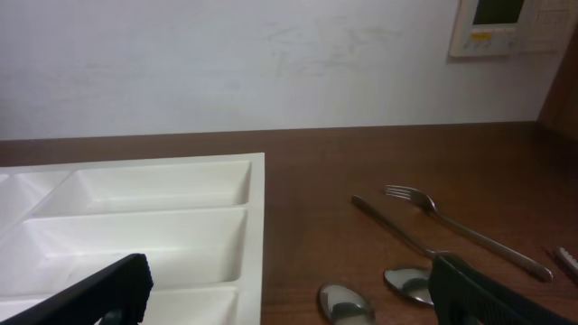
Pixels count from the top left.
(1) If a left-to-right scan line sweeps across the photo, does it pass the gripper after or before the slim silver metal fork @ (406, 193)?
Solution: before
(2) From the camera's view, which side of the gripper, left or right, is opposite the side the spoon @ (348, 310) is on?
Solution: left
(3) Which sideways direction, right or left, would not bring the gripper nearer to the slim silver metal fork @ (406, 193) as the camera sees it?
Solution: left
